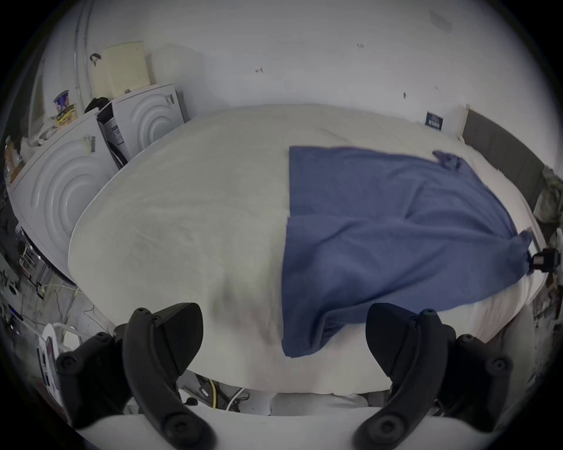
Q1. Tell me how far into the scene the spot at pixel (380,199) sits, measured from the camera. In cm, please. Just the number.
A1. 22.2

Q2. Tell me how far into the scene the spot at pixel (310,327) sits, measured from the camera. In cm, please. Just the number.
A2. 13.0

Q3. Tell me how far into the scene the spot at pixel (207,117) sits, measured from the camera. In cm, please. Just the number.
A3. 74.1

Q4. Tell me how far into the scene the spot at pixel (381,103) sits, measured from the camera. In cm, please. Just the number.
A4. 78.4

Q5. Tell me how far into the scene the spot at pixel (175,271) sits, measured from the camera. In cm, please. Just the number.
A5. 17.1

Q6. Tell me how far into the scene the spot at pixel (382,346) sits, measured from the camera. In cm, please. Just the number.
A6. 6.0

